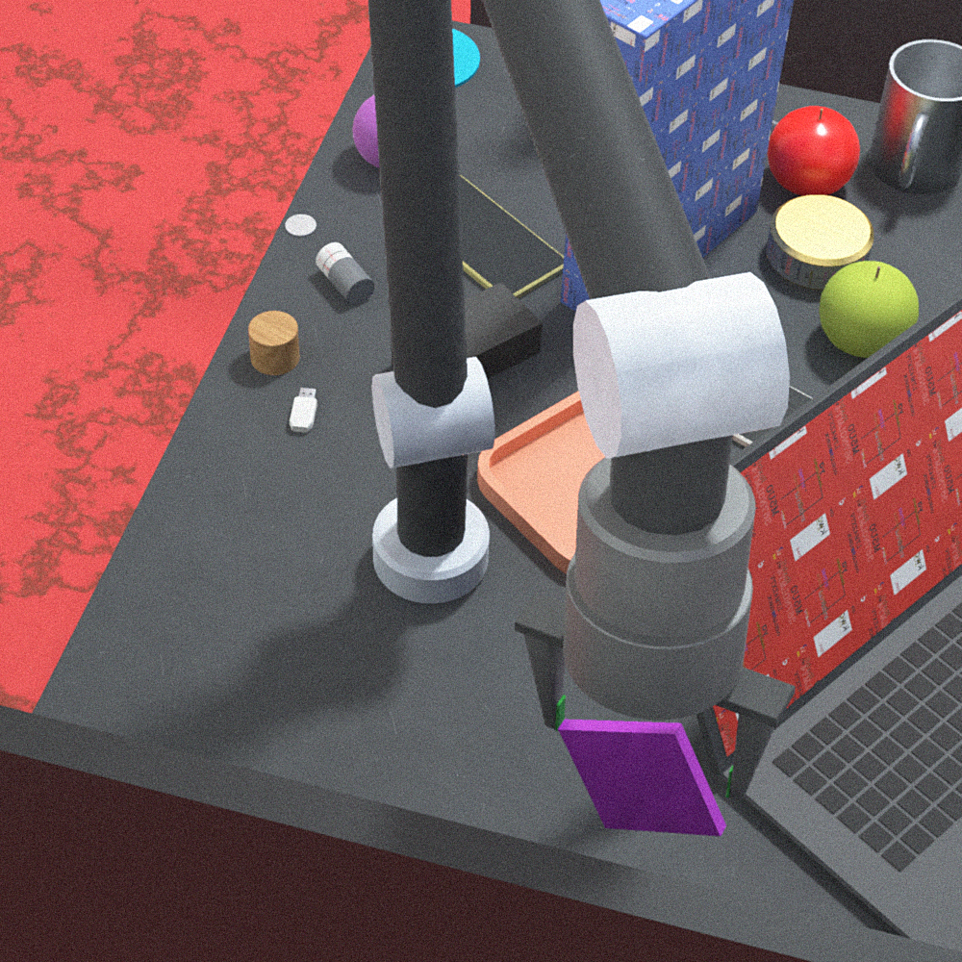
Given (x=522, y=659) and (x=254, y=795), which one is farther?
(x=522, y=659)

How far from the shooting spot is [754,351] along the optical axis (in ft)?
2.58

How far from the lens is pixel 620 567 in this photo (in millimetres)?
845

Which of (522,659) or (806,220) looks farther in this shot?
(806,220)

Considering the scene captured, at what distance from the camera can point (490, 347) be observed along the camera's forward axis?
5.173 ft

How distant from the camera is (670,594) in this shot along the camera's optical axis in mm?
847

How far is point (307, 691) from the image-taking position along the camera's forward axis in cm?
140.6

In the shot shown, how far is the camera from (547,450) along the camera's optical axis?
1.55 m

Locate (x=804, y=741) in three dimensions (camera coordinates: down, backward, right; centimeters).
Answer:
(17.5, -137.5, 21.8)

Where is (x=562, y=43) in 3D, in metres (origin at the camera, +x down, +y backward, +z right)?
(-0.186, -0.867, 0.034)

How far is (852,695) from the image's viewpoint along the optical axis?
55.13 inches

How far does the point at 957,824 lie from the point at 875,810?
0.176 feet

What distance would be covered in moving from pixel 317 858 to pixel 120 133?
2264mm

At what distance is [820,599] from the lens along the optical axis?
137.8 centimetres

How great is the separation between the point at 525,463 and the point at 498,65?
479 millimetres

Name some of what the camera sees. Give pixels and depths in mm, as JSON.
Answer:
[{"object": "battery", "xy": [344, 273], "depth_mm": 1638}, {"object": "mug", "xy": [920, 122], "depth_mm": 1681}]

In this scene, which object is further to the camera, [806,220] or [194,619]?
[806,220]

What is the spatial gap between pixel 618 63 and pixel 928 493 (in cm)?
63.9
